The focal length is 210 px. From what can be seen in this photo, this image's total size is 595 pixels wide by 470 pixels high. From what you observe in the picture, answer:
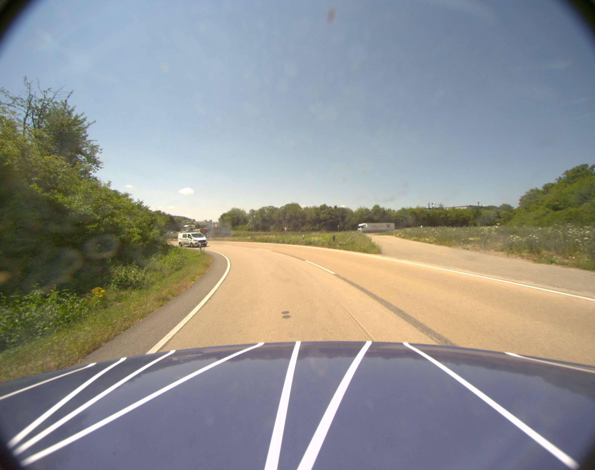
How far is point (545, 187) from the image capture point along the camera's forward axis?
5397 centimetres

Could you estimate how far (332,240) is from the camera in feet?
62.0

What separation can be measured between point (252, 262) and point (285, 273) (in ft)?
14.3

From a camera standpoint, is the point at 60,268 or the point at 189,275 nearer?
the point at 60,268

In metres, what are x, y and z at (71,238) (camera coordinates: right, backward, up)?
(-8.35, -7.68, -0.06)

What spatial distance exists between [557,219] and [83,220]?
188 ft

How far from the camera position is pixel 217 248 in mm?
25373

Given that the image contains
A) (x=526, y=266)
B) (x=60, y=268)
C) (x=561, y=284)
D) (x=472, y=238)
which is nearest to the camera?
(x=561, y=284)

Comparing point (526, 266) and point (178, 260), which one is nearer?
point (526, 266)

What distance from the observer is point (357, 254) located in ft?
46.6

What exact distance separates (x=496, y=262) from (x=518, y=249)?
2.45m

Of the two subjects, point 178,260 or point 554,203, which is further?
point 554,203

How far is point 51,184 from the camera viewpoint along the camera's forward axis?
35.3 ft

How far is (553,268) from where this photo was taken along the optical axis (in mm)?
7788

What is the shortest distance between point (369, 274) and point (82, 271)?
10.5m

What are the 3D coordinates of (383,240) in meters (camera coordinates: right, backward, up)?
(11.70, -28.82, -0.45)

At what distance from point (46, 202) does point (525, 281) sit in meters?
16.4

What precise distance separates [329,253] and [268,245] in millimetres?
12027

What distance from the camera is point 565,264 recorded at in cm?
822

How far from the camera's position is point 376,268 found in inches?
358

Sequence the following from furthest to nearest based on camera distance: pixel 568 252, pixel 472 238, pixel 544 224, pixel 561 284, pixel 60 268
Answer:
pixel 544 224 → pixel 472 238 → pixel 568 252 → pixel 60 268 → pixel 561 284

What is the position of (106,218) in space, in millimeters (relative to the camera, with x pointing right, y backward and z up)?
(-8122, -8845, 789)

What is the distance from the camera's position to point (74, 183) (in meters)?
13.1
